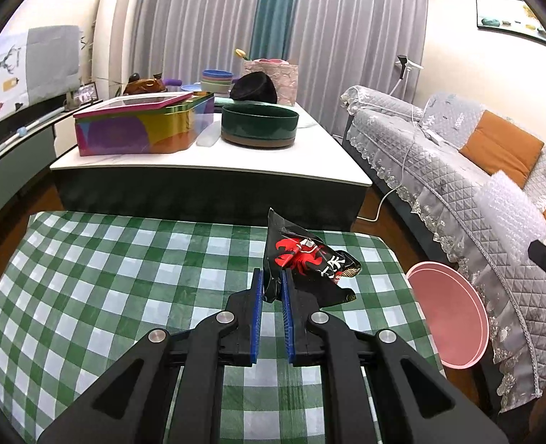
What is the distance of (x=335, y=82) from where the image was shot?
172.1 cm

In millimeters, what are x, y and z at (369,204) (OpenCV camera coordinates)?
(501, -89, 1073)

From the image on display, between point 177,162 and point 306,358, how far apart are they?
29.3cm

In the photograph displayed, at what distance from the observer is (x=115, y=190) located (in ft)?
0.96

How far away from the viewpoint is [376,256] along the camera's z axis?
32.9 cm

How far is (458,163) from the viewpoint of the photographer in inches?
26.81

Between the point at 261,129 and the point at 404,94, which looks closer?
the point at 261,129

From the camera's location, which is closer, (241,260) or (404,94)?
(241,260)

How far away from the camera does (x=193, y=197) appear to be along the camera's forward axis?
31.2cm

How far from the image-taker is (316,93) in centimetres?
180.2

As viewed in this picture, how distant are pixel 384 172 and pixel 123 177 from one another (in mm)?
1153

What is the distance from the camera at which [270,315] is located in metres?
0.23

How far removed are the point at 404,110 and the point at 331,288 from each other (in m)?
1.88

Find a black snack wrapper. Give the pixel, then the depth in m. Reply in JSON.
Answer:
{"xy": [305, 262], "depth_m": 0.119}

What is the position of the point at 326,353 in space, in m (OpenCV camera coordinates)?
(0.017, 0.043, 0.061)

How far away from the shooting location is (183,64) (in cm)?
151.5

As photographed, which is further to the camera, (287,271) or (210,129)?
(210,129)

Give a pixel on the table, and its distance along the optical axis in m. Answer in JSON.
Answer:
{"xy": [94, 266], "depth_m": 0.233}

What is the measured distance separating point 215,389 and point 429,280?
1.676 feet
